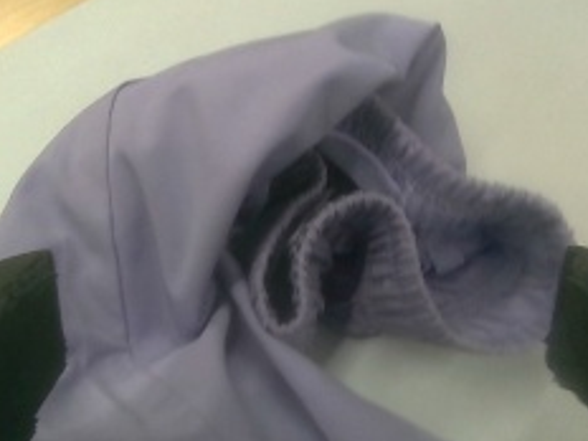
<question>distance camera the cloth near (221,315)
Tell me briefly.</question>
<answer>134 millimetres, roughly.</answer>
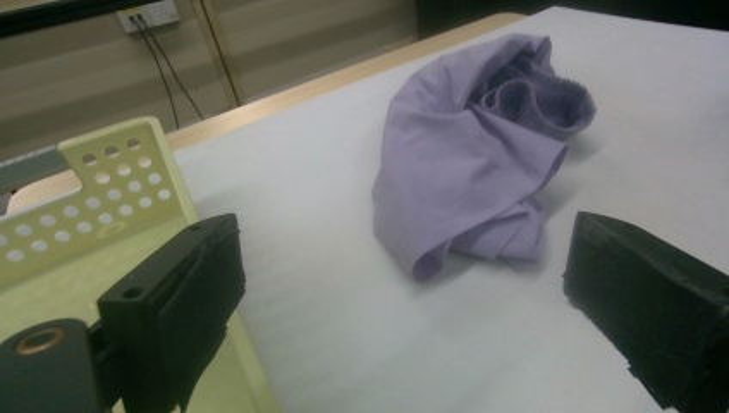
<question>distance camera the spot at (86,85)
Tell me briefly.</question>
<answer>1166 millimetres, roughly.</answer>
